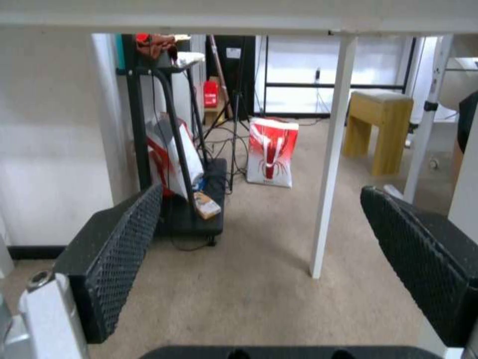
Need the farther of the bag at pixel x=273, y=137 and the black rolling stand at pixel x=181, y=220 from the camera.
Answer: The bag
Before the grasp: does the bag at pixel x=273, y=137 fit within a 2 feet grip aperture?
Answer: Yes
